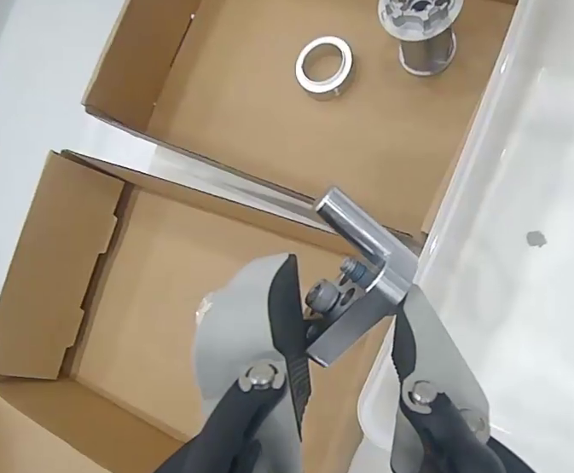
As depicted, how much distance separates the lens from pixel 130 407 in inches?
15.37

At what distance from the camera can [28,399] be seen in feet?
1.219

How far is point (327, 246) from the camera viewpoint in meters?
0.316

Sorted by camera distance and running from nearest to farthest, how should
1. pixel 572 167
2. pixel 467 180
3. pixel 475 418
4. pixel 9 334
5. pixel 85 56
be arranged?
1. pixel 475 418
2. pixel 467 180
3. pixel 572 167
4. pixel 9 334
5. pixel 85 56

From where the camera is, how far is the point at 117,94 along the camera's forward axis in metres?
0.407

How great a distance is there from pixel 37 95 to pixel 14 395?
1.401 m

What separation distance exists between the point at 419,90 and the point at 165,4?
0.252 metres

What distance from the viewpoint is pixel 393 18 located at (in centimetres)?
28.8

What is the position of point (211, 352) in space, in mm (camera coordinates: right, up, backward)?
(-19, -29, -100)

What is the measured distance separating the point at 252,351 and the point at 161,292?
31.7 centimetres

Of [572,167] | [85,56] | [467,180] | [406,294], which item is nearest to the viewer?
[406,294]

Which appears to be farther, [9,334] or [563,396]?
[9,334]

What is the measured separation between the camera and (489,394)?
263mm

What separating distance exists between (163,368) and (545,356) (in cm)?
32.4

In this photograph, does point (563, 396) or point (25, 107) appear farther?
point (25, 107)

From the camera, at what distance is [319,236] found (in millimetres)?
306

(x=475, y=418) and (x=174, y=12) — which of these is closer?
(x=475, y=418)

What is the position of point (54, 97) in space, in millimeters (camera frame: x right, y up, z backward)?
(-764, 453, -1448)

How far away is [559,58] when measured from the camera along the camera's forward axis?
0.942 feet

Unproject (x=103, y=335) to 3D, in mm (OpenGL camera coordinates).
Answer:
(-187, -100, -418)

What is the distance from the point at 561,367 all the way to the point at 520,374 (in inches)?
1.05

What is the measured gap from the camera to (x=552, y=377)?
25.1cm
